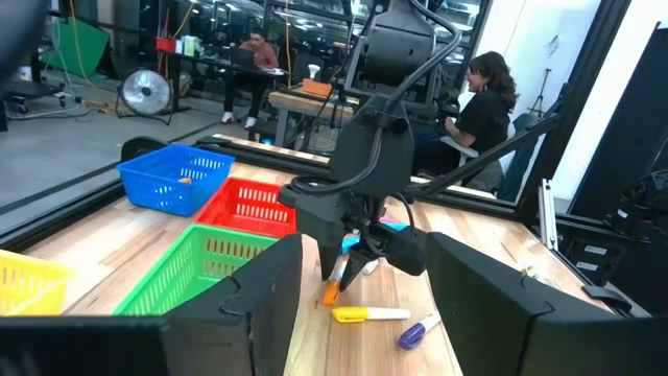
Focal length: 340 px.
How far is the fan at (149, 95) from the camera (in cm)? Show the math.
Physical size ≈ 55.4 cm
Edges: (118, 90), (171, 99)
Apparent size = √((171 - 118)² + (99 - 90)²) = 54 px
Depth = focal length · physical size / apparent size = 340 · 55.4 / 54 = 348.8 cm
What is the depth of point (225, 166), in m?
0.558
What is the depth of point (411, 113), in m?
0.289
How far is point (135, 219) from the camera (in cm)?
44.4
